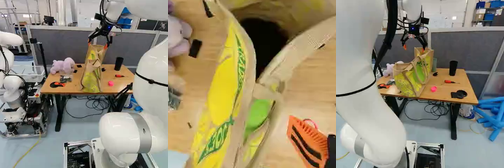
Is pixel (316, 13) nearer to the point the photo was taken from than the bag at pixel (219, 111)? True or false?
true
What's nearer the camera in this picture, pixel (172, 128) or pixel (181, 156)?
pixel (172, 128)
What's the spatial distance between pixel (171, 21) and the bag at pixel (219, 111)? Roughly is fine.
0.28 m
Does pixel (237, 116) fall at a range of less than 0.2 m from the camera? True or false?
false
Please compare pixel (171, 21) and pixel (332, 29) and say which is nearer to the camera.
pixel (332, 29)
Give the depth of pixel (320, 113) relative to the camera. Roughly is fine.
0.52 m
